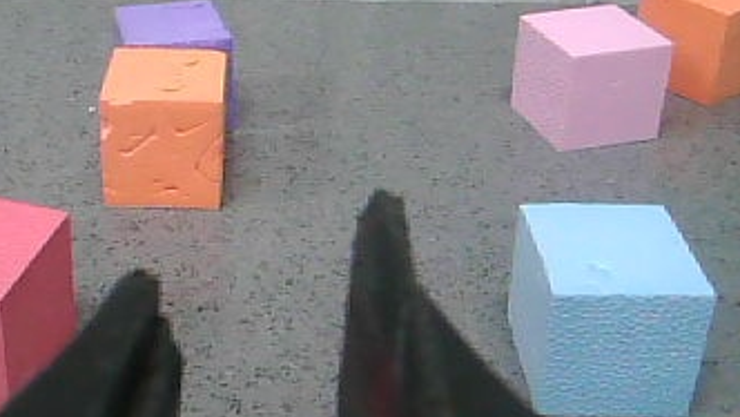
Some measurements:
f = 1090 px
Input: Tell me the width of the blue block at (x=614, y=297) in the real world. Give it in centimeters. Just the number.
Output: 8.4
